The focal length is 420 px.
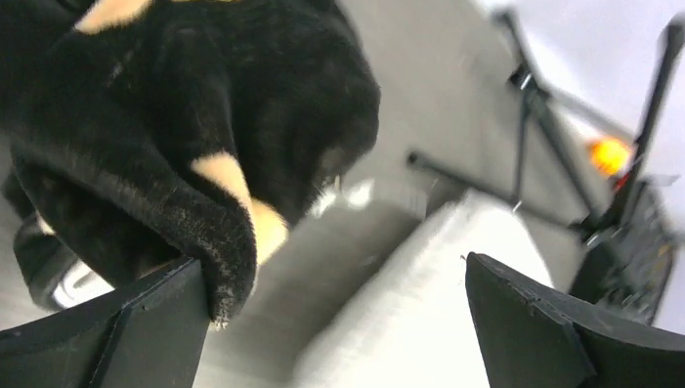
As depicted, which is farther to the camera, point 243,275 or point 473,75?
point 473,75

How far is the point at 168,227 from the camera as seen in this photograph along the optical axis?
0.424ft

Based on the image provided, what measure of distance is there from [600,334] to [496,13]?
1.741ft

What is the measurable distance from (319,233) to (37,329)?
33.5 centimetres

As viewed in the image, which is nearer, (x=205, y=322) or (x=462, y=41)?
(x=205, y=322)

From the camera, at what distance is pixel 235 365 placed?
1.233ft

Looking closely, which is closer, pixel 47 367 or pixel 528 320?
pixel 47 367

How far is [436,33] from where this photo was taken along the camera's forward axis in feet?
1.529

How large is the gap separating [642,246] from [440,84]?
55.6cm

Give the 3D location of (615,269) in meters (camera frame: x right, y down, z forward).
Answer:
(0.446, 0.123, 0.676)

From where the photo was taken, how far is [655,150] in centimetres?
63.5

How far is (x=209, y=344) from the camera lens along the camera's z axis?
14.19 inches

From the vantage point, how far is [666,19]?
1.413ft

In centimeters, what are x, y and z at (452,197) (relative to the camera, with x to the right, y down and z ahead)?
(13.4, 0.5, 50.9)

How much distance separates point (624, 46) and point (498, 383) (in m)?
0.518

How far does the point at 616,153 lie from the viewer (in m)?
0.691

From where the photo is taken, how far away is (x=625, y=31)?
46.8 centimetres

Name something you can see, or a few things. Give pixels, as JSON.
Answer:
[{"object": "pillow", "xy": [423, 342]}, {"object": "pillowcase", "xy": [178, 99]}]
